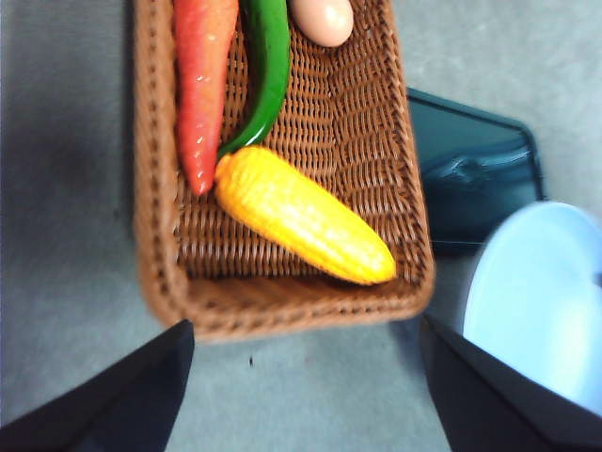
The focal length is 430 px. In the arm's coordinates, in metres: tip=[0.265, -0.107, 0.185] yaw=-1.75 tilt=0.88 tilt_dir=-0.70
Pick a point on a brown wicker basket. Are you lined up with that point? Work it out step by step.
Brown wicker basket: at (281, 311)
Where the gripper would land if lowered vertically: (167, 363)
Error right in the picture: about 0.041 m
Error up in the picture: about 0.024 m
Picture right, in the arm's axes = (cos(yaw), sin(yaw)) = (cos(-1.75), sin(-1.75)) = (-0.178, -0.984)
Picture up, in the arm's axes = (-sin(yaw), cos(yaw)) = (0.984, -0.178)
Move = error right * picture right + error up * picture up = 0.041 * (-0.178, -0.984) + 0.024 * (0.984, -0.178) = (0.016, -0.045) m
Goal = tip + move = (0.265, -0.107) + (0.016, -0.045) = (0.281, -0.152) m
Distance to move = sqrt(0.016^2 + (-0.045)^2) = 0.048 m
Lined up (within 0.02 m)? 0.048 >= 0.02, so no
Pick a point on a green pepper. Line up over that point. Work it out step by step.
Green pepper: at (268, 66)
Where the gripper would land if lowered vertically: (167, 363)
Error right in the picture: about 0.031 m
Error up in the picture: about 0.193 m
Picture right, in the arm's axes = (cos(yaw), sin(yaw)) = (cos(-1.75), sin(-1.75)) = (-0.178, -0.984)
Picture up, in the arm's axes = (-sin(yaw), cos(yaw)) = (0.984, -0.178)
Move = error right * picture right + error up * picture up = 0.031 * (-0.178, -0.984) + 0.193 * (0.984, -0.178) = (0.184, -0.065) m
Goal = tip + move = (0.265, -0.107) + (0.184, -0.065) = (0.449, -0.172) m
Distance to move = sqrt(0.184^2 + (-0.065)^2) = 0.195 m
Lined up before moving (within 0.02 m)? 0.195 >= 0.02, so no
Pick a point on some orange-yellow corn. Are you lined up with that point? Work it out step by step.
Orange-yellow corn: at (301, 220)
Where the gripper would land if lowered vertically: (167, 363)
Error right in the picture: about 0.055 m
Error up in the picture: about 0.081 m
Picture right, in the arm's axes = (cos(yaw), sin(yaw)) = (cos(-1.75), sin(-1.75)) = (-0.178, -0.984)
Picture up, in the arm's axes = (-sin(yaw), cos(yaw)) = (0.984, -0.178)
Move = error right * picture right + error up * picture up = 0.055 * (-0.178, -0.984) + 0.081 * (0.984, -0.178) = (0.070, -0.069) m
Goal = tip + move = (0.265, -0.107) + (0.070, -0.069) = (0.335, -0.176) m
Distance to move = sqrt(0.070^2 + (-0.069)^2) = 0.098 m
Lined up (within 0.02 m)? 0.098 >= 0.02, so no
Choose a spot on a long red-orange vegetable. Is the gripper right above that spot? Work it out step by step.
Long red-orange vegetable: at (203, 75)
Where the gripper would land if lowered vertically: (167, 363)
Error right in the picture: about -0.011 m, after correcting for the viewing angle (in raw pixels, the point is right of the landing spot)
Error up in the picture: about 0.167 m
Picture right, in the arm's axes = (cos(yaw), sin(yaw)) = (cos(-1.75), sin(-1.75)) = (-0.178, -0.984)
Picture up, in the arm's axes = (-sin(yaw), cos(yaw)) = (0.984, -0.178)
Move = error right * picture right + error up * picture up = -0.011 * (-0.178, -0.984) + 0.167 * (0.984, -0.178) = (0.166, -0.019) m
Goal = tip + move = (0.265, -0.107) + (0.166, -0.019) = (0.431, -0.126) m
Distance to move = sqrt(0.166^2 + (-0.019)^2) = 0.167 m
Lined up (within 0.02 m)? 0.167 >= 0.02, so no
